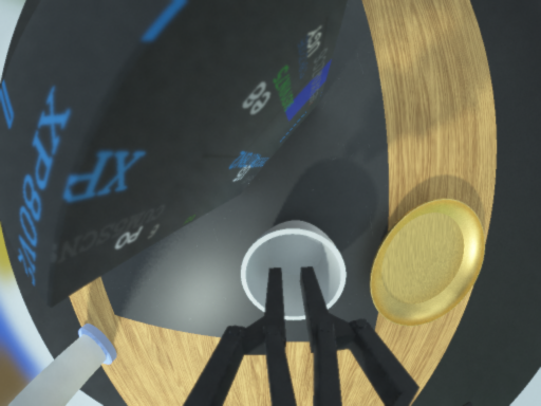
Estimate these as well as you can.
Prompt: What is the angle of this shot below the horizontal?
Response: 77 degrees

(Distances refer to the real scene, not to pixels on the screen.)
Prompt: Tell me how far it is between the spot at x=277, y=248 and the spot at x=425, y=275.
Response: 160 mm

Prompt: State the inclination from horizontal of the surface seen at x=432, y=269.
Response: 0 degrees

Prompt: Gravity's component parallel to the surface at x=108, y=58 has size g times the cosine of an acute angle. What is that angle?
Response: 90 degrees

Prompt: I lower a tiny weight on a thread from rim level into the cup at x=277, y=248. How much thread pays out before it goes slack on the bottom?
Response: 55 mm

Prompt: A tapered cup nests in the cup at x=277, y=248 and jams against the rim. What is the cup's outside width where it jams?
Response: 69 mm

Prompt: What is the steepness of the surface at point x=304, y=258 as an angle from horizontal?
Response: 0 degrees

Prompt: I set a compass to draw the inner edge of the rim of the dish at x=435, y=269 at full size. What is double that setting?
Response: 135 mm

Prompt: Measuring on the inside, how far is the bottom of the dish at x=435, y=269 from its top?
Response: 19 mm

